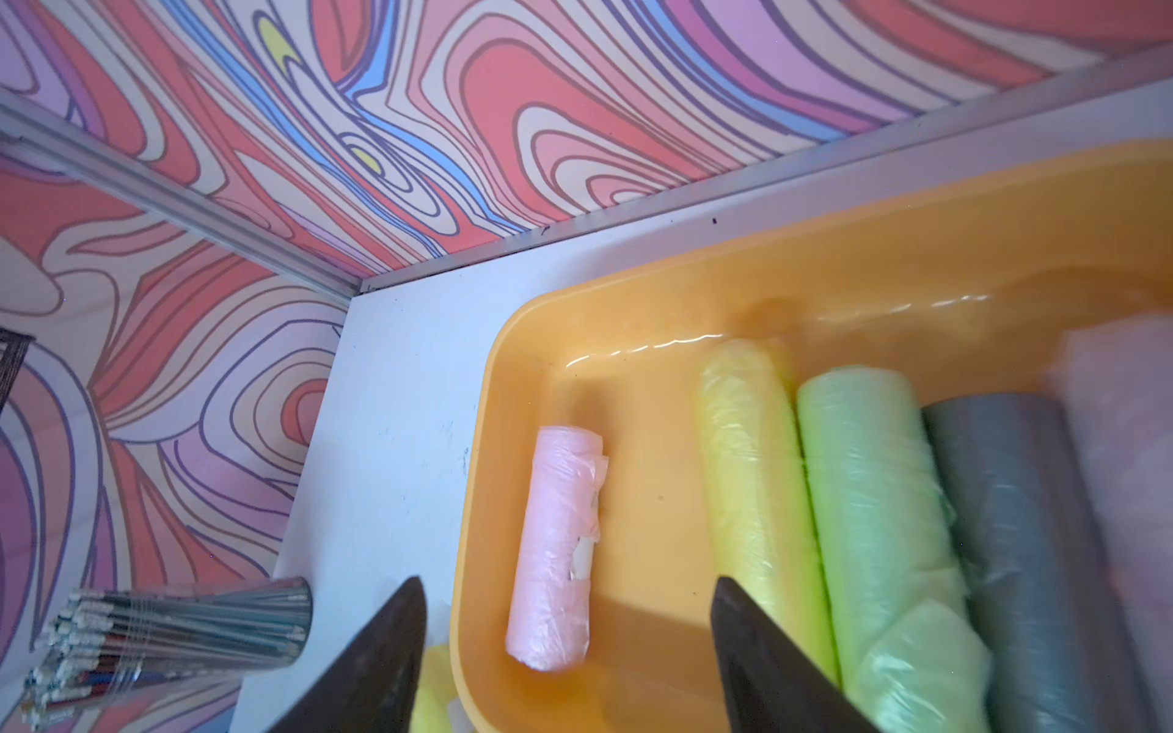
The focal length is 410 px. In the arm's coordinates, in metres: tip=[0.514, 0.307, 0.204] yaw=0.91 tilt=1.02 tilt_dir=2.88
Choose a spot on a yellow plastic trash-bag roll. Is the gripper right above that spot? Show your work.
Yellow plastic trash-bag roll: at (763, 543)
Where the gripper would land: (739, 585)
Gap right in the picture ≈ 0.024 m
Gap up in the picture ≈ 0.018 m
Picture right, in the arm's axes = (cos(yaw), sin(yaw)) = (cos(0.91), sin(0.91)) = (0.614, 0.790)
Picture up, in the arm's axes = (-sin(yaw), cos(yaw)) = (-0.790, 0.614)
Move = gap right * picture right + gap up * picture up = 0.024 * (0.614, 0.790) + 0.018 * (-0.790, 0.614) = (0.001, 0.030) m
Goal = tip + move = (0.514, 0.307) + (0.001, 0.030) = (0.515, 0.337) m
Distance to move = sqrt(0.001^2 + 0.030^2) = 0.030 m
Lined up (within 0.02 m)? 0.030 >= 0.02, so no
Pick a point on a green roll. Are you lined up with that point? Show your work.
Green roll: at (914, 658)
Where the gripper would land: (739, 585)
Gap right in the picture ≈ 0.069 m
Gap up in the picture ≈ -0.021 m
Picture right, in the arm's axes = (cos(yaw), sin(yaw)) = (cos(0.91), sin(0.91)) = (0.614, 0.790)
Picture up, in the arm's axes = (-sin(yaw), cos(yaw)) = (-0.790, 0.614)
Move = gap right * picture right + gap up * picture up = 0.069 * (0.614, 0.790) + (-0.021) * (-0.790, 0.614) = (0.059, 0.042) m
Goal = tip + move = (0.514, 0.307) + (0.059, 0.042) = (0.573, 0.349) m
Distance to move = sqrt(0.059^2 + 0.042^2) = 0.072 m
Lined up (within 0.02 m)? 0.072 >= 0.02, so no
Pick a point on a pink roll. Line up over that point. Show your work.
Pink roll: at (547, 637)
Where the gripper would land: (739, 585)
Gap right in the picture ≈ -0.107 m
Gap up in the picture ≈ -0.027 m
Picture right, in the arm's axes = (cos(yaw), sin(yaw)) = (cos(0.91), sin(0.91)) = (0.614, 0.790)
Picture up, in the arm's axes = (-sin(yaw), cos(yaw)) = (-0.790, 0.614)
Move = gap right * picture right + gap up * picture up = -0.107 * (0.614, 0.790) + (-0.027) * (-0.790, 0.614) = (-0.044, -0.101) m
Goal = tip + move = (0.514, 0.307) + (-0.044, -0.101) = (0.470, 0.206) m
Distance to move = sqrt((-0.044)^2 + (-0.101)^2) = 0.110 m
Lined up before moving (within 0.02 m)? 0.110 >= 0.02, so no
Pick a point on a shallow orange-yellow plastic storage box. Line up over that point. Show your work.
Shallow orange-yellow plastic storage box: at (942, 283)
Where the gripper would land: (739, 585)
Gap right in the picture ≈ 0.127 m
Gap up in the picture ≈ 0.132 m
Picture right, in the arm's axes = (cos(yaw), sin(yaw)) = (cos(0.91), sin(0.91)) = (0.614, 0.790)
Picture up, in the arm's axes = (-sin(yaw), cos(yaw)) = (-0.790, 0.614)
Move = gap right * picture right + gap up * picture up = 0.127 * (0.614, 0.790) + 0.132 * (-0.790, 0.614) = (-0.026, 0.181) m
Goal = tip + move = (0.514, 0.307) + (-0.026, 0.181) = (0.488, 0.488) m
Distance to move = sqrt((-0.026)^2 + 0.181^2) = 0.183 m
Lined up before moving (within 0.02 m)? 0.183 >= 0.02, so no
